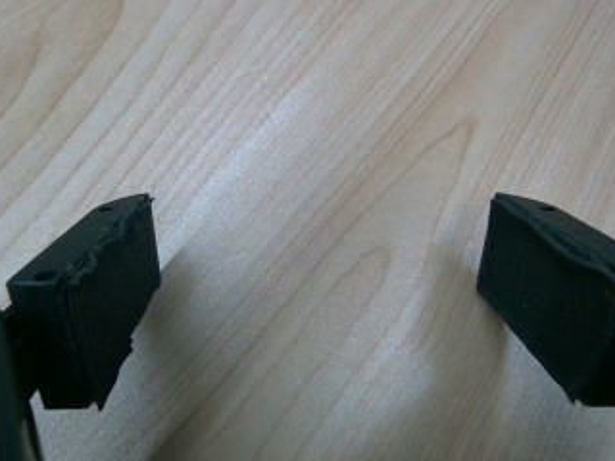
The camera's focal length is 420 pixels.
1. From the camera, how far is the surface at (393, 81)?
12.8 cm
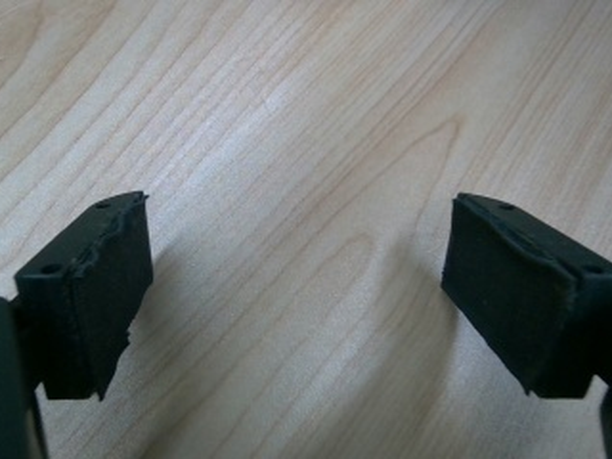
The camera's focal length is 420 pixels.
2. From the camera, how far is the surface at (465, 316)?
9.8 cm
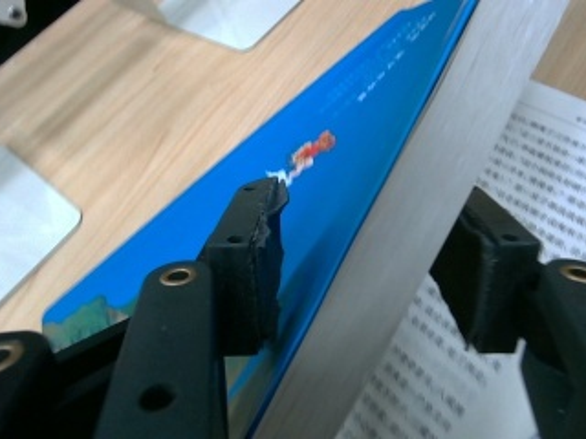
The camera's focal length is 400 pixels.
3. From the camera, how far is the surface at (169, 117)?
28.0 cm
